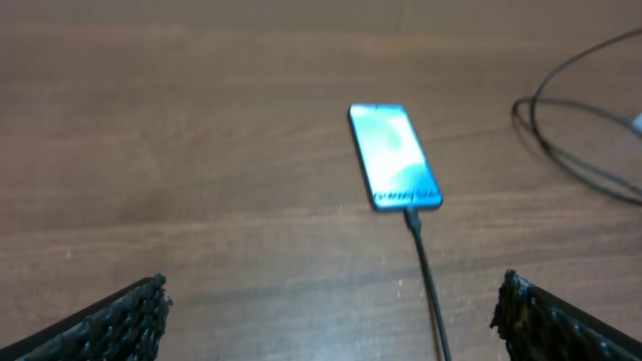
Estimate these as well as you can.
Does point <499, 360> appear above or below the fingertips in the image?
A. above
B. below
B.
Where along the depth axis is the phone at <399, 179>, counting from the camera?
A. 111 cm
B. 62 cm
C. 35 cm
C.
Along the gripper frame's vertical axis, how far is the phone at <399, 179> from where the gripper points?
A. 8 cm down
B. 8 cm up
A.
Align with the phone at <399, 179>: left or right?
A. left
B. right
B.
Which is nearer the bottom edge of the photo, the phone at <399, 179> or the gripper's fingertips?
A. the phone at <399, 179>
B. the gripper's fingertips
B.
